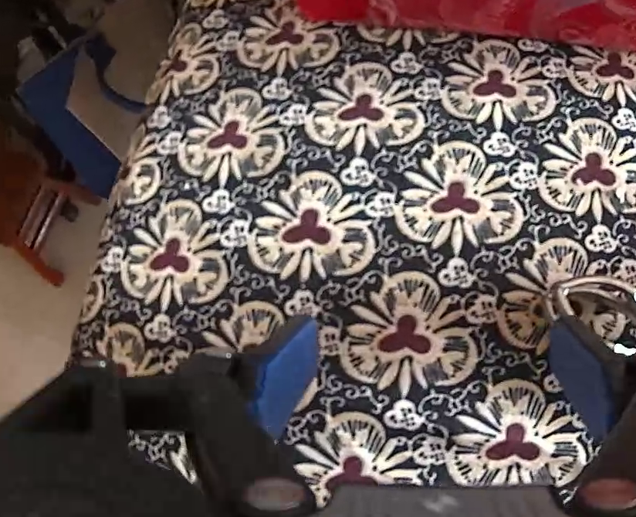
[INFO] est. distance the spot at (x=431, y=15) to the spot at (x=143, y=181) (m): 0.13
[INFO] est. distance the spot at (x=615, y=93) to the spot at (x=523, y=384) (m): 0.11
[INFO] est. distance the spot at (x=236, y=310) to the spot at (x=411, y=36) (m): 0.12
[INFO] the spot at (x=522, y=440) distance from lens (m): 0.16
